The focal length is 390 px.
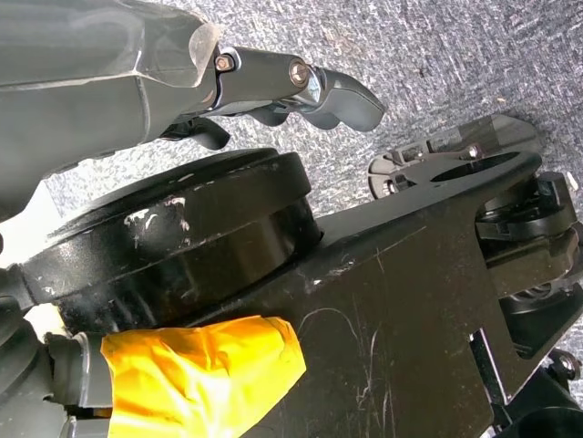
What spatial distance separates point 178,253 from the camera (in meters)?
0.127

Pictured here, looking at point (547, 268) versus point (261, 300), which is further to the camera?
point (547, 268)

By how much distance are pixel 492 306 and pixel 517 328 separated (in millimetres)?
63

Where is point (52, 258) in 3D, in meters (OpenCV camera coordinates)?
(-0.081, 0.013, 0.128)

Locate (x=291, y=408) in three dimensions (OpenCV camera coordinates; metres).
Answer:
(0.000, 0.067, 0.139)

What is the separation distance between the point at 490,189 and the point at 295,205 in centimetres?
12.1

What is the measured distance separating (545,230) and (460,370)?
0.107 m

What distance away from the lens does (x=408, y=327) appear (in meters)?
0.173

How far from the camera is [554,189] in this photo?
0.258m

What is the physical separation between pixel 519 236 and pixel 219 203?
0.200m

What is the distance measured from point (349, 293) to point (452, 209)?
0.079 meters

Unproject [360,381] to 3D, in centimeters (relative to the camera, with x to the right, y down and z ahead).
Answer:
(2.7, 6.4, 15.6)

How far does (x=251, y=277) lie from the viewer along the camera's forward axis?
0.472 feet

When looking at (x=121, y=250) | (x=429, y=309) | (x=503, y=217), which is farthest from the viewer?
(x=503, y=217)

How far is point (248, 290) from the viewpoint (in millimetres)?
139

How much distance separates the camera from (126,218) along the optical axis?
0.401 ft

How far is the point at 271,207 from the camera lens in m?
0.150

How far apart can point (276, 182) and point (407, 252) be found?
0.068 m

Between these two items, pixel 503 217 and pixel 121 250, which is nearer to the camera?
pixel 121 250

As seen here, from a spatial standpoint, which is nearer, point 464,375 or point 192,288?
point 192,288

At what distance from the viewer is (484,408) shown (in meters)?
0.198

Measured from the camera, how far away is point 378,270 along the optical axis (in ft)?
0.544

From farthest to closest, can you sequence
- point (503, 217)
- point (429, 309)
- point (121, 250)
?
point (503, 217) > point (429, 309) > point (121, 250)
